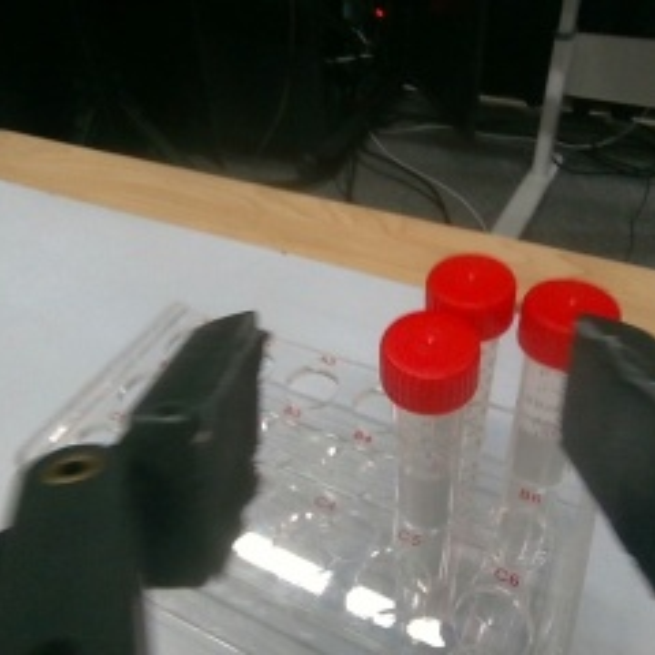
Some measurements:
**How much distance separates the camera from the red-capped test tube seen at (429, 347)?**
0.121 meters

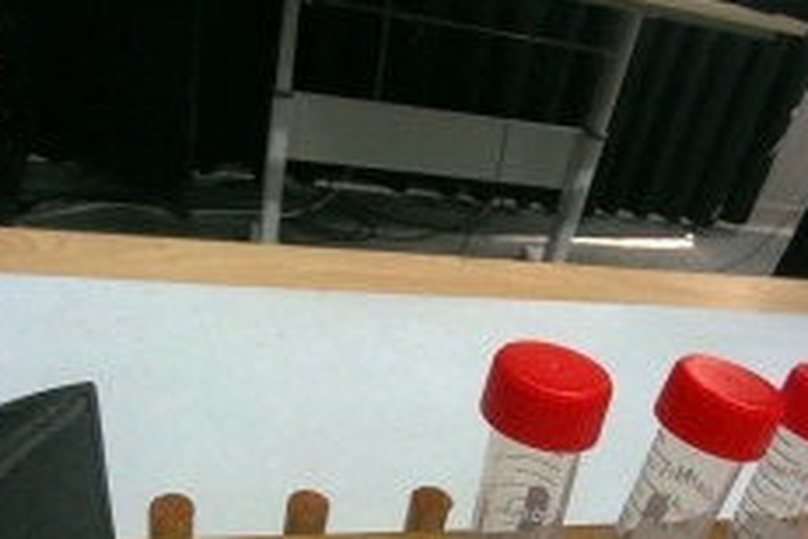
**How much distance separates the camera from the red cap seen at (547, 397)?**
0.122 meters

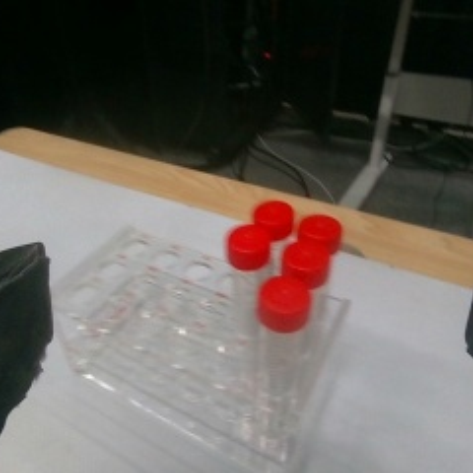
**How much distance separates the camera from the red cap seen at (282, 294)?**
0.160 meters

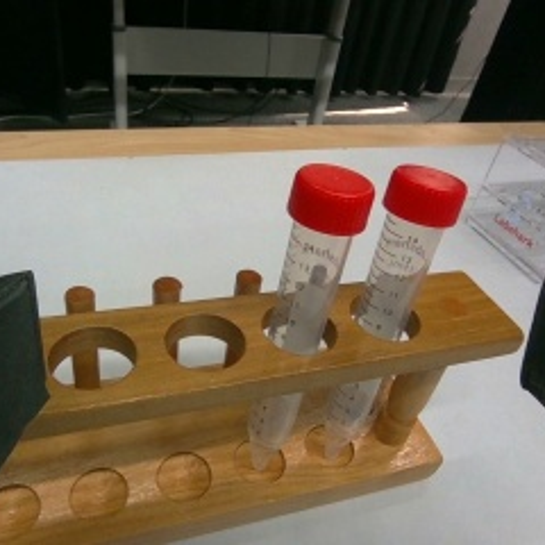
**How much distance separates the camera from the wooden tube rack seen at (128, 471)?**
0.181 meters

